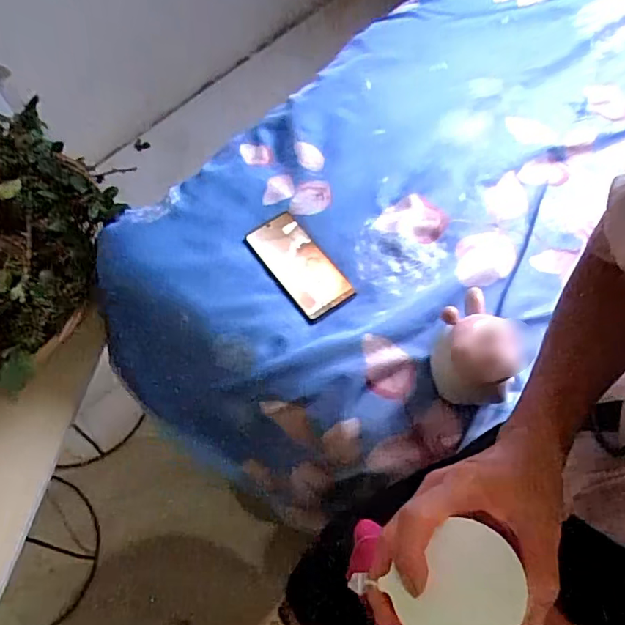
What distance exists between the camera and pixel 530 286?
717mm

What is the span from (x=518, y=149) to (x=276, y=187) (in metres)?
0.356

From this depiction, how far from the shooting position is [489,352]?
1.900 ft

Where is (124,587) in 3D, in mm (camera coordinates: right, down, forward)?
(-384, 569, 1063)

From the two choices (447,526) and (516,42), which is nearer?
(447,526)

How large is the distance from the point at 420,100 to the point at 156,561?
0.998 meters

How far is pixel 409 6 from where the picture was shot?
1.018 meters

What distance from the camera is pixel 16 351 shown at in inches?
28.64

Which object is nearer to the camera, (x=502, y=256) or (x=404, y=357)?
(x=404, y=357)

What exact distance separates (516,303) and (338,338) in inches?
9.47

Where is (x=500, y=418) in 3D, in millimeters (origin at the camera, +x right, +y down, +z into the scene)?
(222, 127, 626)

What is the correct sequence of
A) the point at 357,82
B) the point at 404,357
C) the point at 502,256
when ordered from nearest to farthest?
the point at 404,357
the point at 502,256
the point at 357,82

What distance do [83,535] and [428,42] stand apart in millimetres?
1122

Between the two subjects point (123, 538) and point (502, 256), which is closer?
point (502, 256)

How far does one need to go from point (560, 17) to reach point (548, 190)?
0.374 m

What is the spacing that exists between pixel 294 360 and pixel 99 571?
0.752m

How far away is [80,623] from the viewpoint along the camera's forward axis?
102.8cm

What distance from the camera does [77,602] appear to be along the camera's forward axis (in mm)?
1045

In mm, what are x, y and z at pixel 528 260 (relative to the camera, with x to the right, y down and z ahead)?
(286, -63, 732)

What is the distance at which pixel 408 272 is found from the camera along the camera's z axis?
2.377 feet

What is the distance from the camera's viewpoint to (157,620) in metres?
1.044

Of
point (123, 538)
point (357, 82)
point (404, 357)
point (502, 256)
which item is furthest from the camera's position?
point (123, 538)

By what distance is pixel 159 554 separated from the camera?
1097mm
